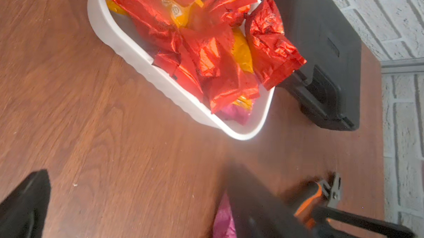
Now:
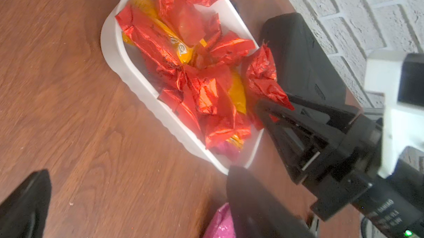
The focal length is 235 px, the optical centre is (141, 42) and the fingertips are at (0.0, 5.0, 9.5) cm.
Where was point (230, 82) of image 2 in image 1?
[231, 40]
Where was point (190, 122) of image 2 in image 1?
[191, 86]
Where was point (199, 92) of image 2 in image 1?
[199, 54]
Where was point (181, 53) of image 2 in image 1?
[176, 16]
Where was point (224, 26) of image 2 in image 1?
out of view
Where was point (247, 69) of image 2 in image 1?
[251, 26]
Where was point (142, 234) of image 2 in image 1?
[154, 208]
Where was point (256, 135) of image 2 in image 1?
[266, 95]
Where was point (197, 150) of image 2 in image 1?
[205, 118]
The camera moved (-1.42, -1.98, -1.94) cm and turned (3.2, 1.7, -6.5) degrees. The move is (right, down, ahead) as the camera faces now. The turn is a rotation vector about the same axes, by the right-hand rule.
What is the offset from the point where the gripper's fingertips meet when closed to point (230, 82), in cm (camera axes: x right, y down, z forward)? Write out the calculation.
In image 1: (231, 40)
Lens distortion: small, but non-square pixels can throw off triangulation
Estimated depth ≈ 25.9 cm
Right of the camera ≈ 9.8 cm
Down from the camera ≈ 4.1 cm
Offset = (right, down, depth) - fingertips = (9.8, 4.1, 25.9) - (0.0, 5.0, 9.5) = (9.8, -0.9, 16.4) cm
Is that point where the fingertips would close? no
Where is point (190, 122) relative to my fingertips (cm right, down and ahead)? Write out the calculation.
In image 1: (191, 86)
Lens distortion: small, but non-square pixels can throw off triangulation
Estimated depth ≈ 22.5 cm
Right of the camera ≈ 4.7 cm
Down from the camera ≈ 7.2 cm
Offset = (right, down, depth) - fingertips = (4.7, 7.2, 22.5) - (0.0, 5.0, 9.5) = (4.7, 2.2, 13.0) cm
Is that point where the fingertips would close? no
